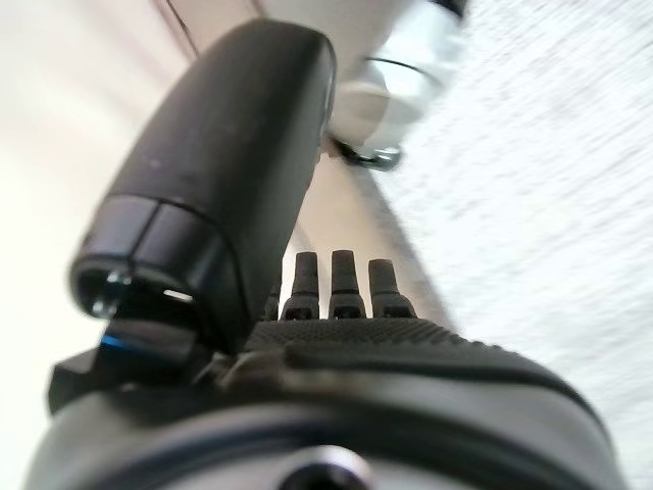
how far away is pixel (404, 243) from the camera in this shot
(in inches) Close to 20.3 in.
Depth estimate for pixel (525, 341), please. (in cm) About 49.0 cm.
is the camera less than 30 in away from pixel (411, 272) yes
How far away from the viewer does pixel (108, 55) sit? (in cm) Around 21.2 cm.
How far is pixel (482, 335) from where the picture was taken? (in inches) Its depth is about 19.9 in.
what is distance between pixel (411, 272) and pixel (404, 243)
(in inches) I get 2.0 in.
